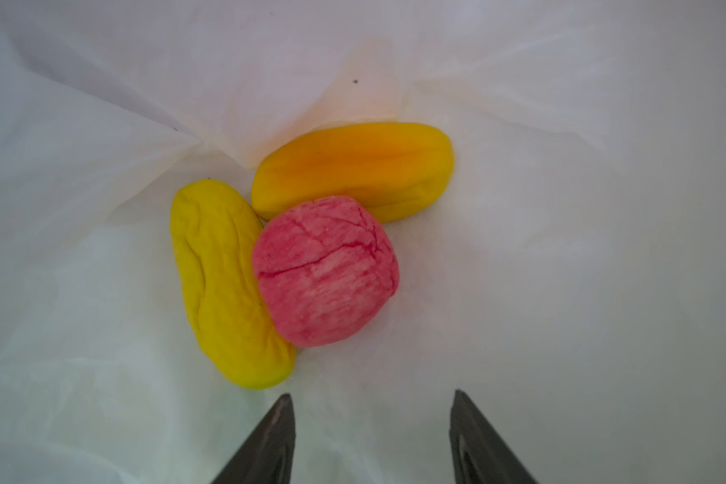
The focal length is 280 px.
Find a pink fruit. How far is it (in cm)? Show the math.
Pixel: (326, 269)
Edges: (298, 205), (354, 334)
Size in the image = √((354 - 298)² + (334 - 205)²) = 141 px
Real size ≈ 6.5 cm
Depth = focal length · real size / size in the image = 280 · 6.5 / 141 = 12.9 cm
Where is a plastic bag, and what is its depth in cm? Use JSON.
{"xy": [588, 199], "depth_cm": 17.2}
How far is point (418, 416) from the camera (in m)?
0.14
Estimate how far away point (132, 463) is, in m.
0.15
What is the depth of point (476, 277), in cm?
16.4
